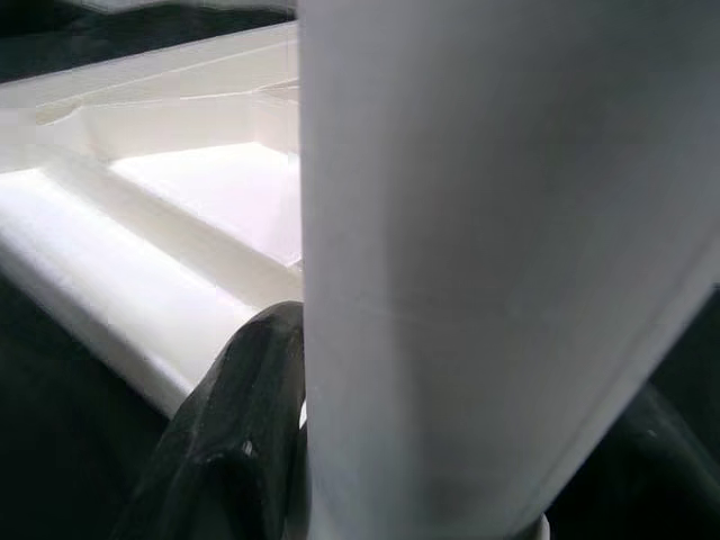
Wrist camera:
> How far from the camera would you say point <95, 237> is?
approximately 0.192 metres
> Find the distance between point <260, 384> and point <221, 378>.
approximately 0.007 metres
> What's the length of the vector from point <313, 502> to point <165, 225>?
approximately 0.157 metres
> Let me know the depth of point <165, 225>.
approximately 0.194 metres
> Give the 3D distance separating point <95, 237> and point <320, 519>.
approximately 0.172 metres
